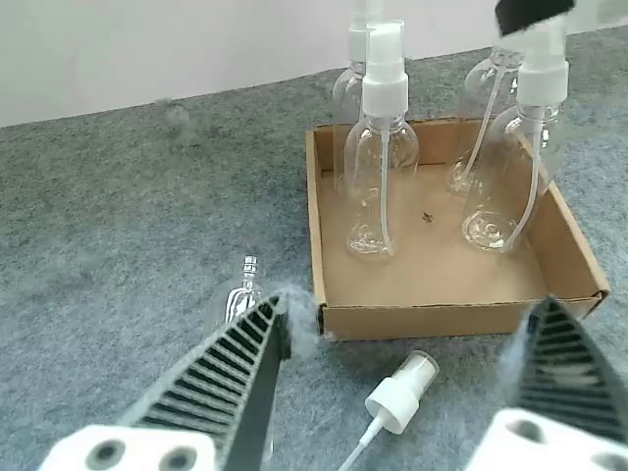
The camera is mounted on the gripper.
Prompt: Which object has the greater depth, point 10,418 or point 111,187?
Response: Depth comparison of point 10,418 and point 111,187: the farther is point 111,187.

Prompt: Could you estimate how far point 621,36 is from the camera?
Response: Point 621,36 lies at roughly 47.1 centimeters from the camera.

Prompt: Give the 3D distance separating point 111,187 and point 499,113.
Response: The vector from point 111,187 to point 499,113 has a length of 28.8 centimeters.

